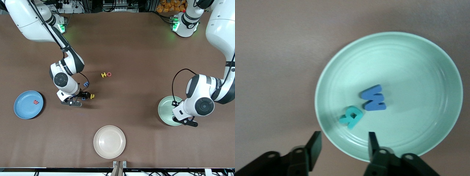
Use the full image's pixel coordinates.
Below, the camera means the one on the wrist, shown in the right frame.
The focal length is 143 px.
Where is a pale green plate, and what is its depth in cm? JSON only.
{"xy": [440, 73], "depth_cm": 18.9}
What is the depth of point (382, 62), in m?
0.195
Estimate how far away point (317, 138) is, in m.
0.145
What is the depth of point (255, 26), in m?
0.196
